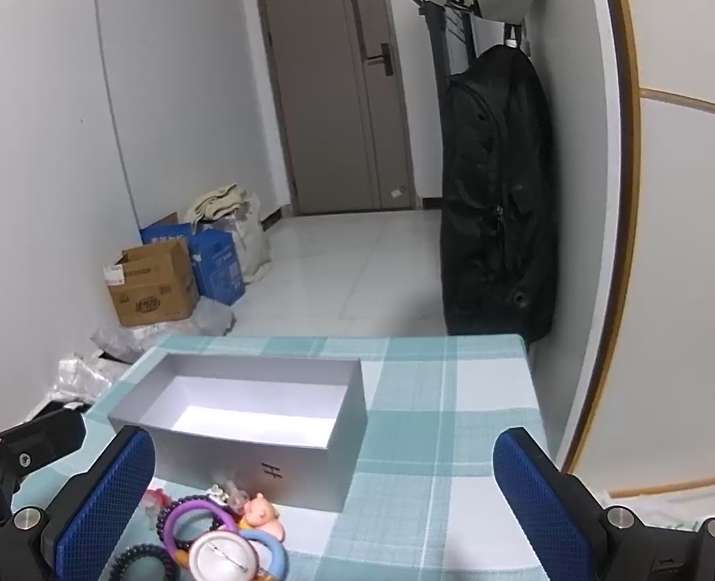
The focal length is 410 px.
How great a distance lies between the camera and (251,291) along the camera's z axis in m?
1.68

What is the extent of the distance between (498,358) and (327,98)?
2.40 metres

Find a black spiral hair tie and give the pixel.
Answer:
(144,576)

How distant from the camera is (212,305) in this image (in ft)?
4.42

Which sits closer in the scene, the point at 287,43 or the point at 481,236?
the point at 481,236

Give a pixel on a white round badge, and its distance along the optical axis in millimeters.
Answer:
(222, 566), 187 millimeters

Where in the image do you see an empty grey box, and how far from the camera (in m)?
(245,450), 0.231 m

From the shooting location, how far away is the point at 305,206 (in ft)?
8.98

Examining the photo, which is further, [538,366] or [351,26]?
[351,26]

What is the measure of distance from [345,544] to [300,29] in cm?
270.8

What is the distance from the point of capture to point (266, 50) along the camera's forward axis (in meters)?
2.26

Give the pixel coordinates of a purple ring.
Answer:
[189, 513]

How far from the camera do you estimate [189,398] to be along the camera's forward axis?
356 mm

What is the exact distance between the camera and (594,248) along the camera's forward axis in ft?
1.23

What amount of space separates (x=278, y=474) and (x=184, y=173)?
5.672 feet

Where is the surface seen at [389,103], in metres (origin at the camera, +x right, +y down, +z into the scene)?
(0.212, -1.154, 2.326)

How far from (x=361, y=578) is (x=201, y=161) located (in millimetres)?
1941

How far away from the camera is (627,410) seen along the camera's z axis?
16.42 inches

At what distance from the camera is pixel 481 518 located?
22.1 cm

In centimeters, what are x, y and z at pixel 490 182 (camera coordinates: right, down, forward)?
(16.4, -13.3, 46.7)

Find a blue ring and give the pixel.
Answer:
[274, 569]

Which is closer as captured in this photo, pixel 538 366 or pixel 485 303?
pixel 485 303
